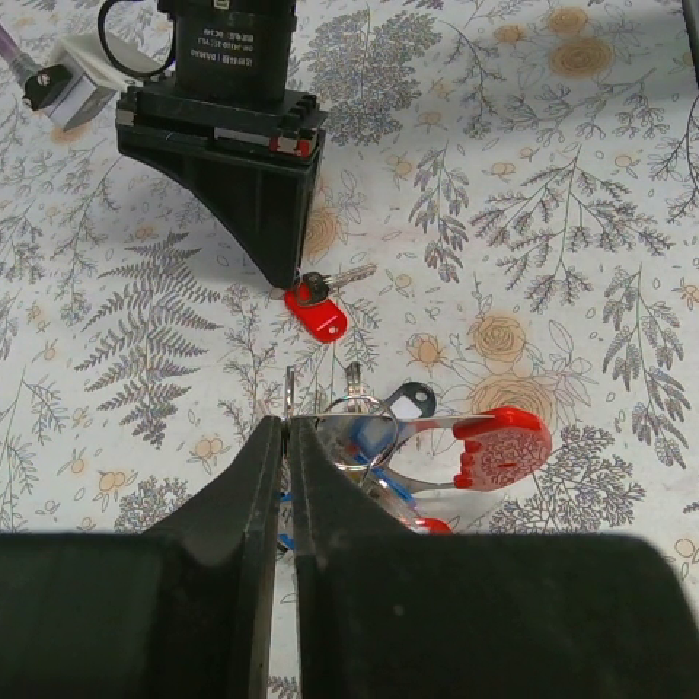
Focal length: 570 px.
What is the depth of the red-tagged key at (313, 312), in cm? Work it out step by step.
Actual size ≈ 2.2 cm
Edges: (303, 324), (328, 298)
Size in pixels = √((328 - 303)² + (324 - 298)²) = 36 px
Depth = focal length · actual size / size in pixels = 570 · 2.2 / 36 = 34.8 cm
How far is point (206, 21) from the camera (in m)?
0.247
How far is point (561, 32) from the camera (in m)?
0.390
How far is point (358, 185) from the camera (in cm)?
37.4
